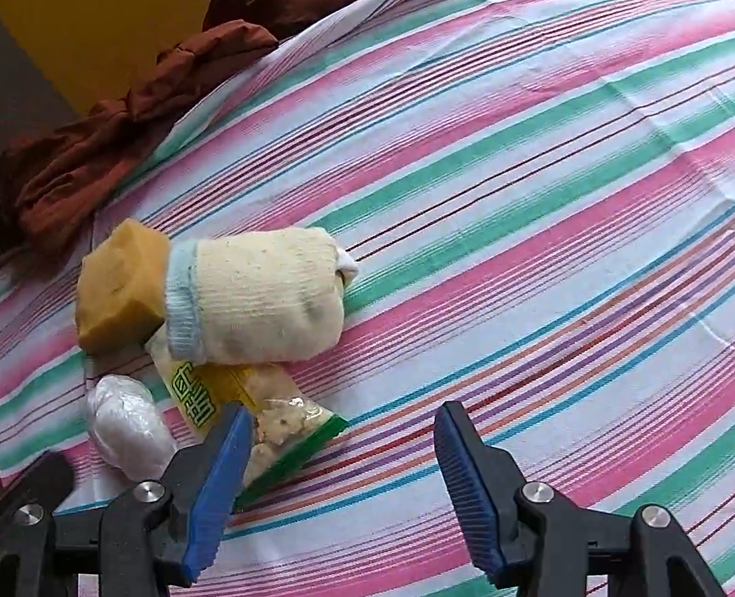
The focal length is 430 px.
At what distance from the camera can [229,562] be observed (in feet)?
0.507

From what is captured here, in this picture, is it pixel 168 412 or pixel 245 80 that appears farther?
pixel 245 80

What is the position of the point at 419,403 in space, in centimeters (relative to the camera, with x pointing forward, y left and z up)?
(16.5, -2.1, -4.2)

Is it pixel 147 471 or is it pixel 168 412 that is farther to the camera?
pixel 168 412

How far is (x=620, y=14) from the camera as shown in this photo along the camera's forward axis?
8.50 inches

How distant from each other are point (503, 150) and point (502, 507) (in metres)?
0.177

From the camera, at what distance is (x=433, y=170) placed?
8.24 inches

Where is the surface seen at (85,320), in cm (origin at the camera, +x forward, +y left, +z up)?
(20.7, 16.4, -1.3)

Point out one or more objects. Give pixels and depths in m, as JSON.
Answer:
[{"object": "rolled sock", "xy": [255, 301], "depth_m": 0.150}, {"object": "snack packet", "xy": [276, 422], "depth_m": 0.159}]

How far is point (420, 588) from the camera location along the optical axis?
0.432ft

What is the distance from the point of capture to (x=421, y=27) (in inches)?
10.28

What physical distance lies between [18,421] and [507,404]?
334 millimetres

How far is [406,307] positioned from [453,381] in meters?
0.039

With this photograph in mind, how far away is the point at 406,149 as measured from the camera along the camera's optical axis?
0.721 ft

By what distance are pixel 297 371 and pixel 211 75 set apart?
237mm

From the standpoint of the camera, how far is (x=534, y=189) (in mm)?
187

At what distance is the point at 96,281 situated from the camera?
21.0 cm

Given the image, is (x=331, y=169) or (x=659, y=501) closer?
(x=659, y=501)
